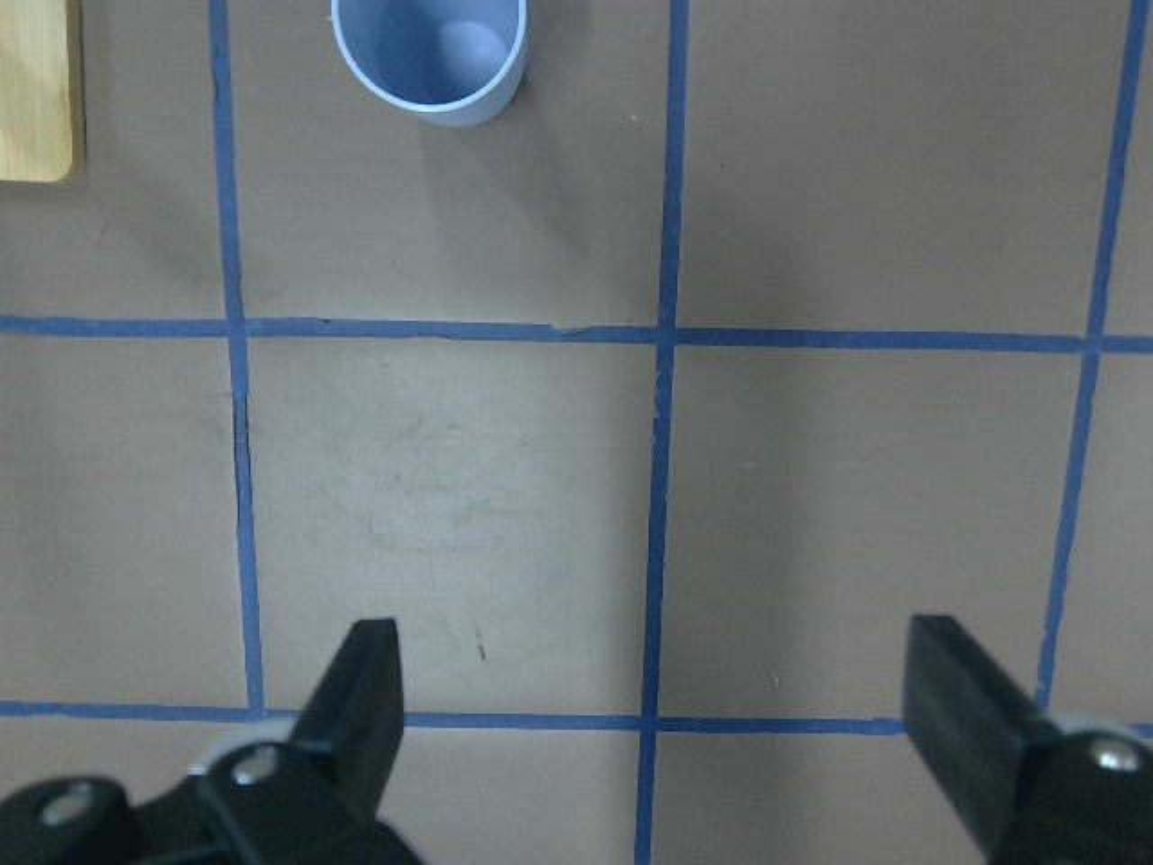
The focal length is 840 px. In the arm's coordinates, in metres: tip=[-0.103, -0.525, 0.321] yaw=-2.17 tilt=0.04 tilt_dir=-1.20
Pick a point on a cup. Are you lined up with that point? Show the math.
Cup: at (431, 54)
Spot straight below the gripper: (611, 401)
Error right in the picture: about -0.090 m
Error up in the picture: about 0.185 m
Picture right, in the arm's axes = (cos(yaw), sin(yaw)) = (cos(-2.17), sin(-2.17)) = (-0.564, -0.826)
Picture up, in the arm's axes = (-sin(yaw), cos(yaw)) = (0.826, -0.564)
Move = error right * picture right + error up * picture up = -0.090 * (-0.564, -0.826) + 0.185 * (0.826, -0.564) = (0.204, -0.030) m
Goal = tip + move = (-0.103, -0.525) + (0.204, -0.030) = (0.101, -0.555) m
Length of the move = sqrt(0.204^2 + (-0.030)^2) = 0.206 m
Lined up (within 0.02 m)? 0.206 >= 0.02, so no
